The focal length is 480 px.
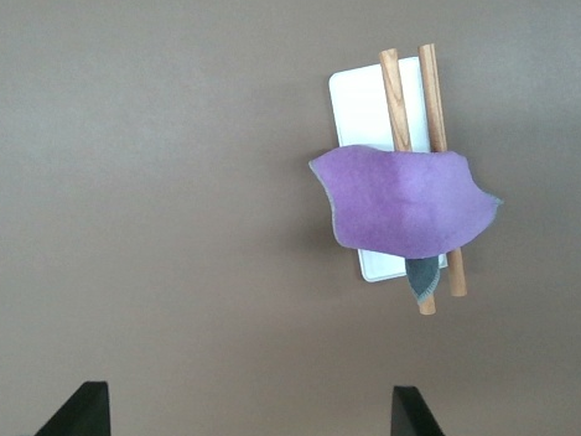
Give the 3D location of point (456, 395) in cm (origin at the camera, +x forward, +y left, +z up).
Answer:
(60.6, -21.1, -22.7)

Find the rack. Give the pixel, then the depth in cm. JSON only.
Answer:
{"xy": [361, 102], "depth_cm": 53.2}

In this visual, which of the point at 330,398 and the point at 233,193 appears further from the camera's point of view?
the point at 330,398

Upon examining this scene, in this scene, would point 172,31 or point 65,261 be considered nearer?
point 172,31

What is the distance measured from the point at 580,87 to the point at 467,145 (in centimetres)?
14.0

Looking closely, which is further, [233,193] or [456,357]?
[456,357]

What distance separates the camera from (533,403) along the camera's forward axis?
613mm

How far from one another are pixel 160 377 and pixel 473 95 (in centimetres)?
49.7

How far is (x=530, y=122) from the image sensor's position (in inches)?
21.68

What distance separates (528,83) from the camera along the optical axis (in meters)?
0.543

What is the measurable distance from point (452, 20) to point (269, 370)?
1.496ft

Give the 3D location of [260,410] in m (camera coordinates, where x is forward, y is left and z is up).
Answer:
(0.598, 0.038, -0.243)

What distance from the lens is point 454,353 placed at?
596 millimetres

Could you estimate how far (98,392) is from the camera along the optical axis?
0.141 metres

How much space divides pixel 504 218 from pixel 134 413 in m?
0.512

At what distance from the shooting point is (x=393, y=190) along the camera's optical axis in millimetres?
427

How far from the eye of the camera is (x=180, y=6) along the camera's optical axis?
1.681 ft

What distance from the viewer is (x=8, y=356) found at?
570 mm

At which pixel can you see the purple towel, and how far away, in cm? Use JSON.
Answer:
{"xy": [403, 202], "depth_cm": 42.2}
